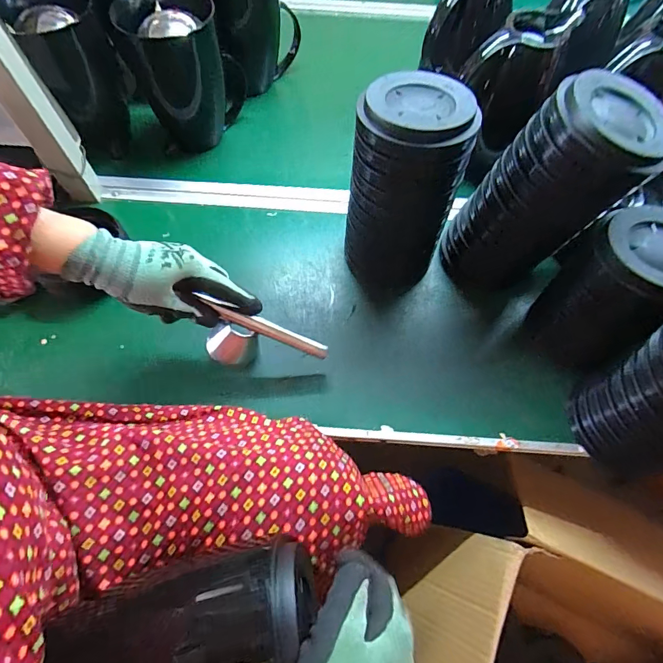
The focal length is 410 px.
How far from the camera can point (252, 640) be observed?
10.17 inches

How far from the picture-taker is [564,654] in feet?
2.035

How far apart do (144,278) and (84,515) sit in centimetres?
20.4

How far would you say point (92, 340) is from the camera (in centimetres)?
52.0

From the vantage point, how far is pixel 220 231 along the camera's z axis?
0.605 m

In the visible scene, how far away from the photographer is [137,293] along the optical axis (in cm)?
38.0

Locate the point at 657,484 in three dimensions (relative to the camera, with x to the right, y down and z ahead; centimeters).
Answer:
(93.1, 43.7, 116.8)

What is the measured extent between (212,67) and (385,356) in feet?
1.733

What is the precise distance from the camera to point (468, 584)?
0.472m

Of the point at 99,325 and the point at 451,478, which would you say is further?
the point at 451,478

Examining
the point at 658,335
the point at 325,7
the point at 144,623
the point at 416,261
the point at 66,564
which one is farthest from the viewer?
the point at 325,7

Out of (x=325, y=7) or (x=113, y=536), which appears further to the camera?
(x=325, y=7)

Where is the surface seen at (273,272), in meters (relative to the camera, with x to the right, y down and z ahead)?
(-0.081, -0.083, 0.574)

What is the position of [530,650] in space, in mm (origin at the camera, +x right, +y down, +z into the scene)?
(312, 500, 640)

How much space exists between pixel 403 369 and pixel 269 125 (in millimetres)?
493

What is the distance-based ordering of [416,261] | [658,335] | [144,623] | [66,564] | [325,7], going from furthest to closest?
[325,7] → [416,261] → [658,335] → [66,564] → [144,623]

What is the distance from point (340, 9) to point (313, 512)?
998 mm

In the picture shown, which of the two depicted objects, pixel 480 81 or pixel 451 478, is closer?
pixel 480 81

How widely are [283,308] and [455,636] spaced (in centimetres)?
43.0

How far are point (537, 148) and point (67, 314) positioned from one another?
59.8 centimetres

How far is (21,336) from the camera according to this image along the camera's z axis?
51.9cm

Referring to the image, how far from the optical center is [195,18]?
0.535 metres

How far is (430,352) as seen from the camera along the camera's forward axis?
541mm
